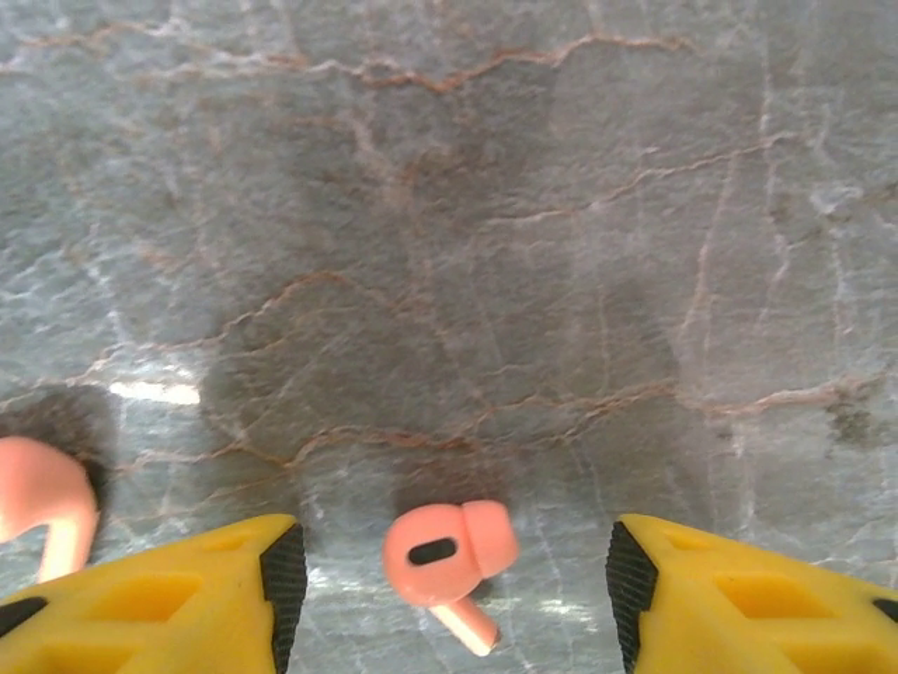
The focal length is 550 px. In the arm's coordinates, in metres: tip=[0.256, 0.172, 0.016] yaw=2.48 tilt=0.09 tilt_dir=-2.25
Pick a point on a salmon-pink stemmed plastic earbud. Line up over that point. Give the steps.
Salmon-pink stemmed plastic earbud: pixel (441, 548)
Going straight down, the gripper lands at: (456, 538)
Gap right in the picture ≈ -0.003 m
Gap up in the picture ≈ 0.004 m
Picture right, in the arm's axes = (cos(yaw), sin(yaw)) = (cos(2.48), sin(2.48)) = (-0.789, 0.614)
Picture up, in the arm's axes = (-sin(yaw), cos(yaw)) = (-0.614, -0.789)
Move = gap right × picture right + gap up × picture up = -0.003 × (-0.789, 0.614) + 0.004 × (-0.614, -0.789) = (0.000, -0.005) m
Target = tip + move = (0.256, 0.172) + (0.000, -0.005) = (0.256, 0.167) m
Length of the move = √(0.000² + (-0.005)²) = 0.005 m
Lined up already (within 0.02 m)? 0.005 < 0.02, so yes
